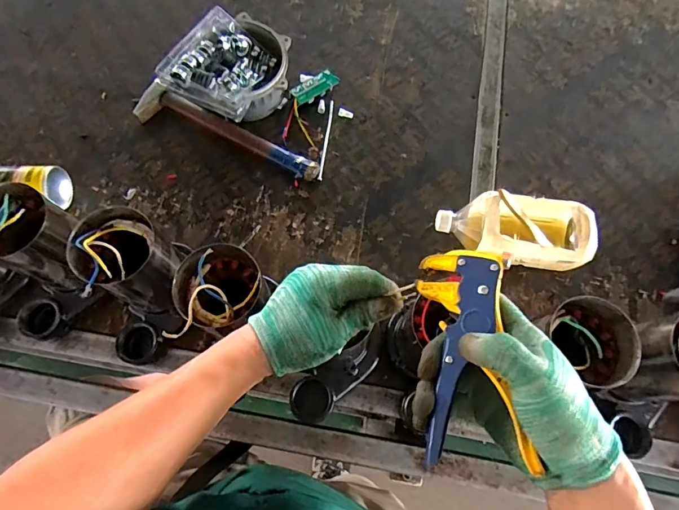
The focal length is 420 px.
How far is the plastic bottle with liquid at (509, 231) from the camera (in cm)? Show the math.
Opposite edges: (435, 217), (598, 244)
True size ≈ 23.6 cm
Size in pixels = sqrt((598 - 435)^2 + (244 - 217)^2) = 165 px
Distance = focal length * true size / size in pixels = 420 * 23.6 / 165 = 60.1 cm
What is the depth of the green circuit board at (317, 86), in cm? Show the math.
Opposite edges: (294, 99), (336, 76)
True size ≈ 8.1 cm
Size in pixels = sqrt((336 - 294)^2 + (99 - 76)^2) = 48 px
Distance = focal length * true size / size in pixels = 420 * 8.1 / 48 = 70.9 cm
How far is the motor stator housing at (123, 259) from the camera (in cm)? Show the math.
Opposite edges: (66, 260), (181, 260)
True size ≈ 14.4 cm
Size in pixels = 181 - 66 = 115 px
Distance = focal length * true size / size in pixels = 420 * 14.4 / 115 = 52.6 cm
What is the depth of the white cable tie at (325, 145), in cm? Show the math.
Opposite edges: (332, 99), (318, 181)
True size ≈ 13.7 cm
Size in pixels = sqrt((332 - 318)^2 + (181 - 99)^2) = 83 px
Distance = focal length * true size / size in pixels = 420 * 13.7 / 83 = 69.3 cm
